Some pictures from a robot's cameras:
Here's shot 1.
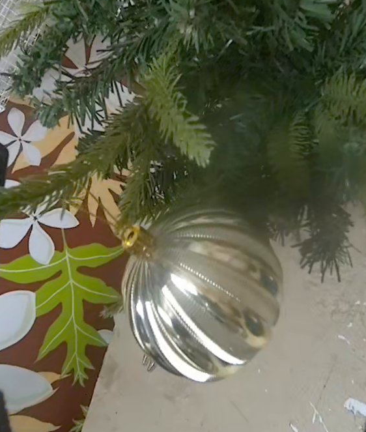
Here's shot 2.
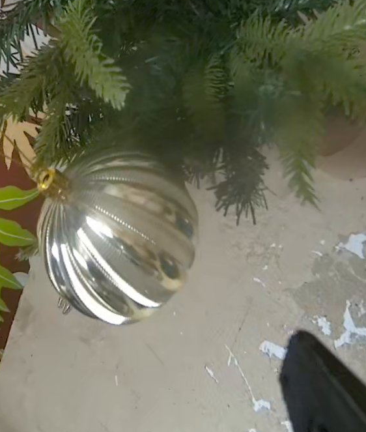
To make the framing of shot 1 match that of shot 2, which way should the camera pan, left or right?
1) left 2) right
2
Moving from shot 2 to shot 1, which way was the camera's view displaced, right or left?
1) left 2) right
1
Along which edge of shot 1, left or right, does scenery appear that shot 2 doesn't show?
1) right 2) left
2
